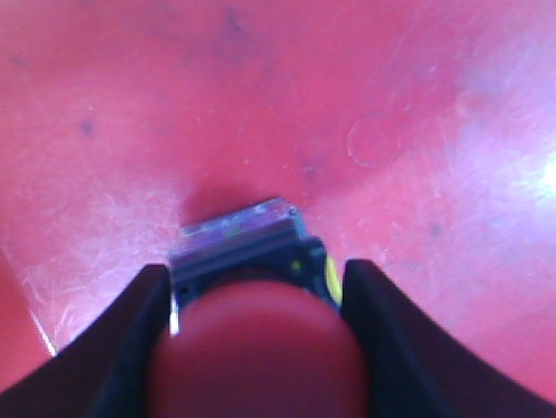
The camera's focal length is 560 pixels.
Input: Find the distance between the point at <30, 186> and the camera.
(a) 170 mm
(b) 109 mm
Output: a
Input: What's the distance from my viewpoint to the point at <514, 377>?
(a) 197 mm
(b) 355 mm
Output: a
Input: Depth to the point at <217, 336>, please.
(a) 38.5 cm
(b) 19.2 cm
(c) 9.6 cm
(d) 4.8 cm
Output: c
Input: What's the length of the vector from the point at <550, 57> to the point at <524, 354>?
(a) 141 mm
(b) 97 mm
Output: b
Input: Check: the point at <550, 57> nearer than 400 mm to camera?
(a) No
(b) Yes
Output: b
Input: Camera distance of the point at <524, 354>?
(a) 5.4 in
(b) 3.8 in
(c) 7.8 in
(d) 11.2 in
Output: c
